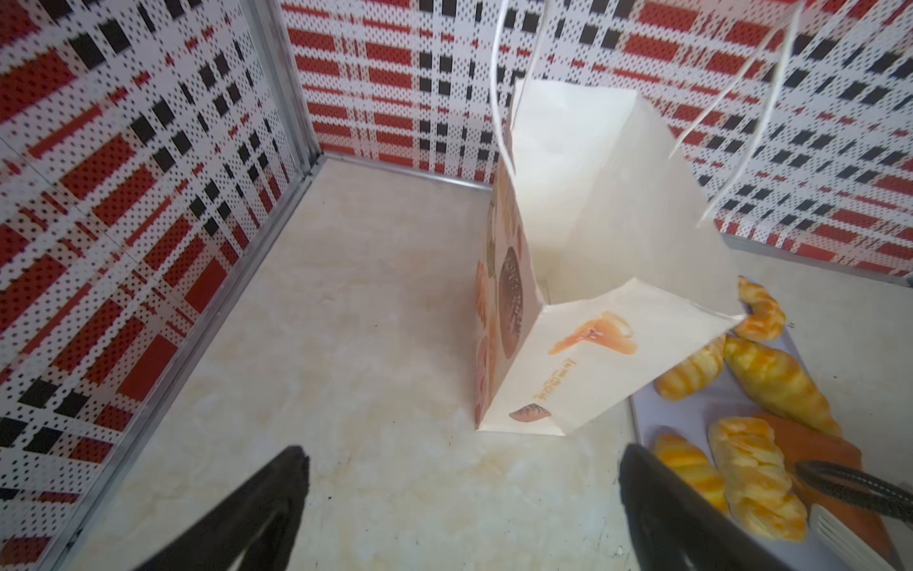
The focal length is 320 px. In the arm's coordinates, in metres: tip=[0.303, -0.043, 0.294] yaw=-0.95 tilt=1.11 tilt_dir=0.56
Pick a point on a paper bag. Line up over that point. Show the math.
Paper bag: pixel (619, 331)
Spot straight below the gripper: (428, 518)
Gap right in the image ≈ 0.101 m
Gap up in the image ≈ 0.074 m
Image right, in the arm's axes = (cos(yaw), sin(yaw)) = (cos(-0.95), sin(-0.95)) = (0.582, -0.813)
Image up, in the arm's axes = (-sin(yaw), cos(yaw)) = (0.813, 0.582)
Move = gap right * image right + gap up * image up = 0.101 * (0.582, -0.813) + 0.074 * (0.813, 0.582) = (0.119, -0.039) m
New position = tip + move = (0.303, -0.043) + (0.119, -0.039) = (0.422, -0.082) m
Distance to move = sqrt(0.119^2 + (-0.039)^2) = 0.125 m
Already lined up (within 0.02 m)? 0.125 >= 0.02, so no
